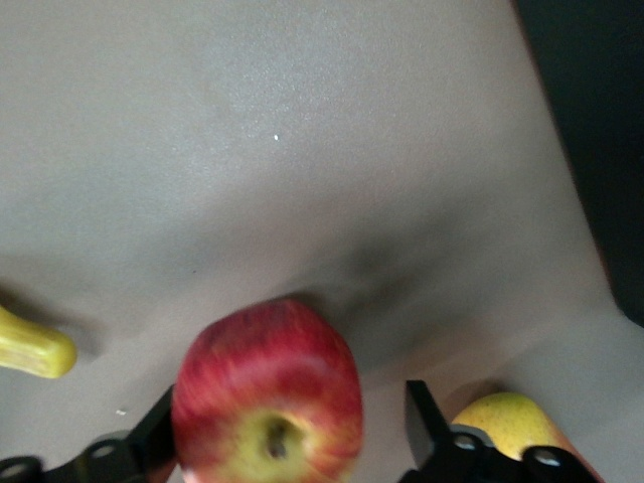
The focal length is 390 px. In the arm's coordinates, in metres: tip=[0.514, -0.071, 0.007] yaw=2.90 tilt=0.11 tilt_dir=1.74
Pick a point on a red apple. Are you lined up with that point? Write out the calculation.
Red apple: pixel (268, 398)
Where the gripper would land: (300, 393)
Error right in the image ~ -0.008 m
Error up in the image ~ 0.025 m
Image right, in the arm's axes = (cos(yaw), sin(yaw)) = (cos(2.90), sin(2.90)) = (-0.971, 0.239)
Image up, in the arm's axes = (-sin(yaw), cos(yaw)) = (-0.239, -0.971)
Move = error right * image right + error up * image up = -0.008 * (-0.971, 0.239) + 0.025 * (-0.239, -0.971) = (0.002, -0.026) m
Target = tip + move = (0.514, -0.071) + (0.002, -0.026) = (0.516, -0.097) m
Distance to move = sqrt(0.002**2 + (-0.026)**2) = 0.026 m
Lined up (within 0.02 m)? 0.026 >= 0.02, so no
